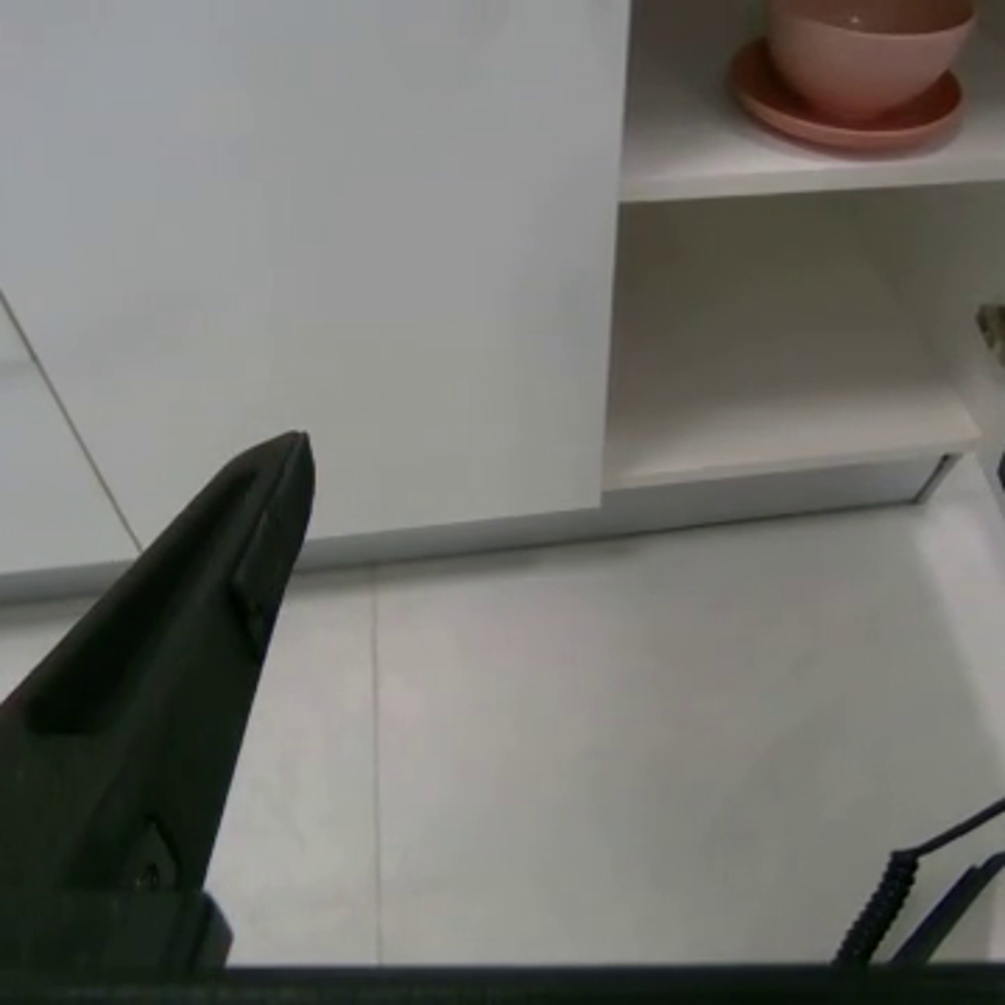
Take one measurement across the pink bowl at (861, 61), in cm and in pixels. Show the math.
Actual span ≈ 11.9 cm
Edges: (774, 61), (950, 61)
Apparent span = 950 - 774 = 176 px
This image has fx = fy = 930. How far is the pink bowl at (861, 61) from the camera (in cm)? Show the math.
Depth = focal length × actual span / apparent span = 930 × 11.9 / 176 = 62.9 cm
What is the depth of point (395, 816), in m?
0.739
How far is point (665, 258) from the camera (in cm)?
102.1
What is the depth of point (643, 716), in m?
0.807
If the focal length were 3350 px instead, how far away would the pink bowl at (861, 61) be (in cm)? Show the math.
Depth = focal length × actual span / apparent span = 3350 × 11.9 / 176 = 226.5 cm
